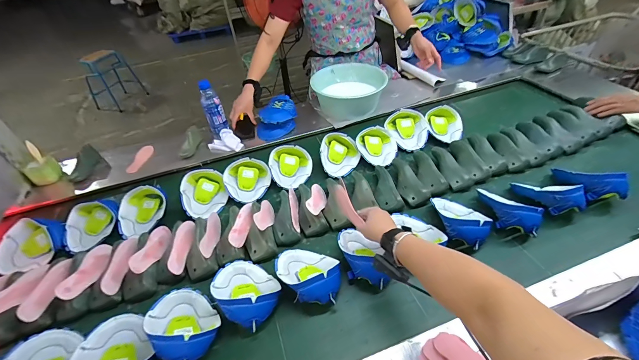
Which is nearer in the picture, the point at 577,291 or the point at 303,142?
the point at 577,291

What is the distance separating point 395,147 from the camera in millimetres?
1019

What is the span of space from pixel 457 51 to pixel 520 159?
0.860 meters

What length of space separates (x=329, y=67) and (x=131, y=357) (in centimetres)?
119.5

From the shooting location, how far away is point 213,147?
109.2 centimetres

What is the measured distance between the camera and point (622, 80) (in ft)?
4.577

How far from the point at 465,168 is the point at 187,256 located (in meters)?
0.858

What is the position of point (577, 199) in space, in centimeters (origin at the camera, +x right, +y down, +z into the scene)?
(66.3, 4.9, 73.9)

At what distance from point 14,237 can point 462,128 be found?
144.1 centimetres

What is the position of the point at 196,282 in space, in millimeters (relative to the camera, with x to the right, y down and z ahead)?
(-300, 252, 701)

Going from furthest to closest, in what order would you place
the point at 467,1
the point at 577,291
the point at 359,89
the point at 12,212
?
the point at 467,1 > the point at 359,89 > the point at 12,212 > the point at 577,291

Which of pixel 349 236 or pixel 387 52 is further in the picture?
pixel 387 52

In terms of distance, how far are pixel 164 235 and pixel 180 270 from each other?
12.8 centimetres

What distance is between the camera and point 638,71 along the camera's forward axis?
1.356 meters

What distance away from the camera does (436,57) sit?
1214 mm

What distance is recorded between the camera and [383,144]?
3.422 feet

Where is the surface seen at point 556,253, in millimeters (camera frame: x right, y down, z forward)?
(580, 179, 703)

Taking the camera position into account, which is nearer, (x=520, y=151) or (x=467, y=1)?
(x=520, y=151)

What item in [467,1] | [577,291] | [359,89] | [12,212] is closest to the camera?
[577,291]

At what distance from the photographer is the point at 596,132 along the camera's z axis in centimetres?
101.8

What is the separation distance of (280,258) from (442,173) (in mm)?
550

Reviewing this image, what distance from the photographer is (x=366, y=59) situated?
1.325m

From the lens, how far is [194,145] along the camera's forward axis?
1.080 meters
